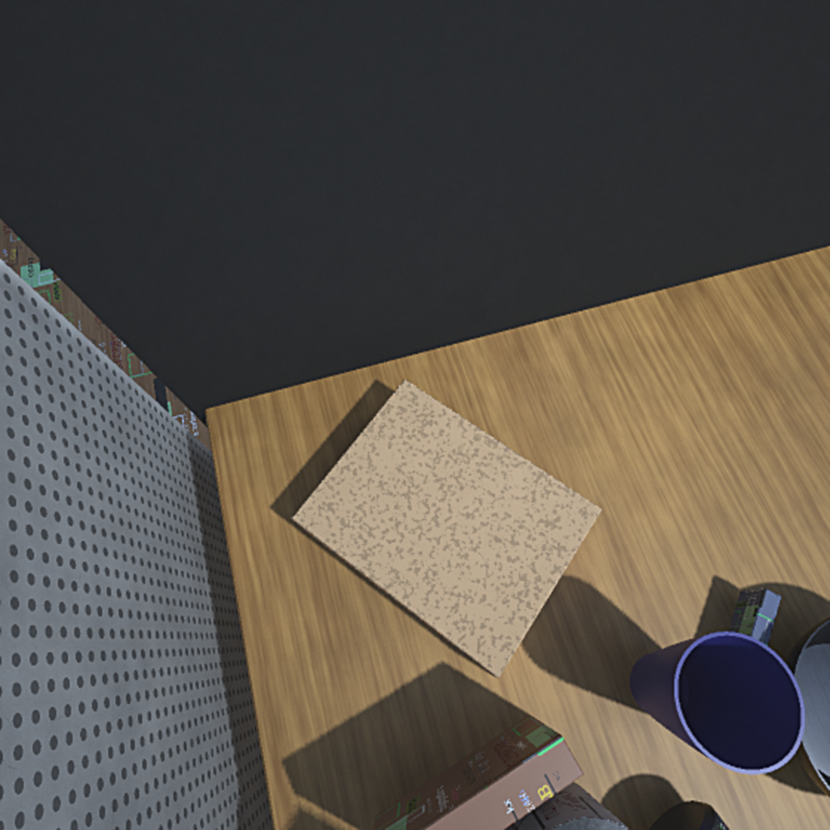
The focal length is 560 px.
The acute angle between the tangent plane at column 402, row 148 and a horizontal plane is 90 degrees.
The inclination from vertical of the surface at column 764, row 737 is 6 degrees.
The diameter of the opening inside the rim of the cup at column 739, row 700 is 2.5 in.
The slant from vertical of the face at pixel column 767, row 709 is 6 degrees.
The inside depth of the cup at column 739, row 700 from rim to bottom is 4.1 in.
